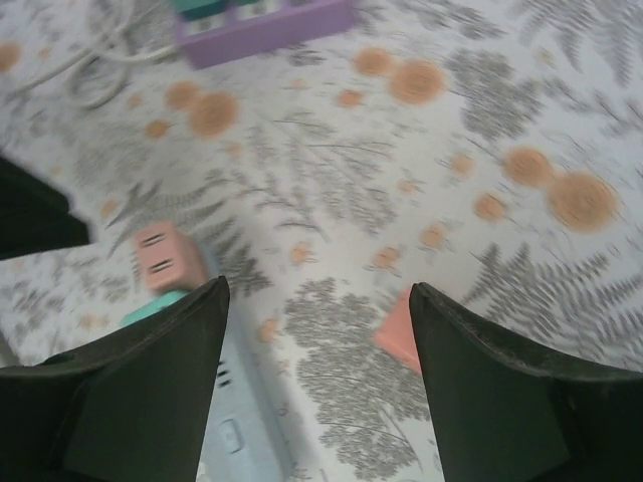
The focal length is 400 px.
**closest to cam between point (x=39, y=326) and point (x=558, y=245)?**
Point (x=558, y=245).

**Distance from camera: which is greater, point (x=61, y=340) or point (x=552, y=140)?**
Probably point (x=61, y=340).

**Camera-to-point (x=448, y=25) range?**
0.32 metres, roughly.

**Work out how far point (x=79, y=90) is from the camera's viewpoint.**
Depth: 0.39 metres.

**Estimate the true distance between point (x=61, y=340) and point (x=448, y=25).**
They're about 0.40 metres apart.

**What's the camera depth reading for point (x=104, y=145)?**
Looks like 0.36 metres.

